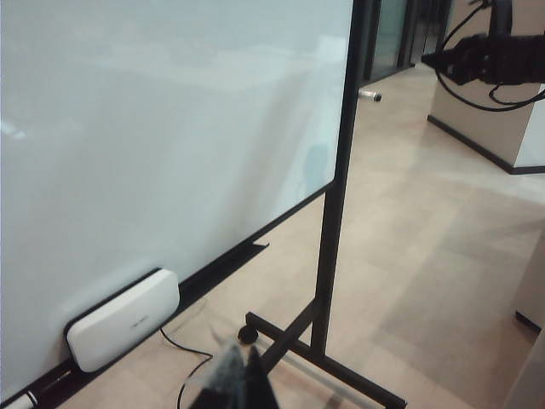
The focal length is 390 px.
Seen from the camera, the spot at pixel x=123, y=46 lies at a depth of 34.9cm.
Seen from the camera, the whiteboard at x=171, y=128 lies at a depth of 42.2cm.
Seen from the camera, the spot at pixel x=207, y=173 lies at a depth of 48.9cm.
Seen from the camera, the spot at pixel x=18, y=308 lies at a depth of 34.3cm.
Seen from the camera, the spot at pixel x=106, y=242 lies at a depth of 39.7cm.
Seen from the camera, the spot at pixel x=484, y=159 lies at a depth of 264.0cm.
